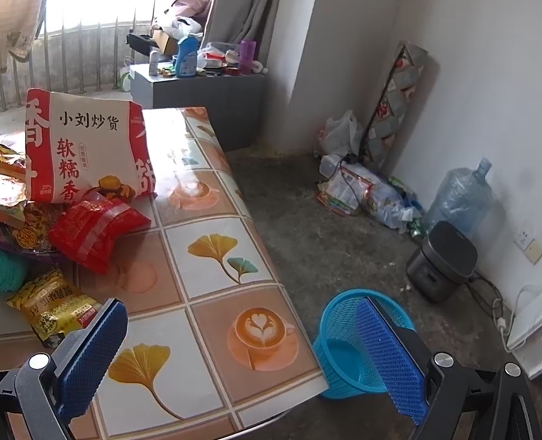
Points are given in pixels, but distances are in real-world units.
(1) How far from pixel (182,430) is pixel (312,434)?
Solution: Around 22.3 inches.
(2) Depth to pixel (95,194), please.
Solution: Around 9.6 inches.
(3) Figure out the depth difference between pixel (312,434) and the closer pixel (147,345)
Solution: Around 13.6 inches.
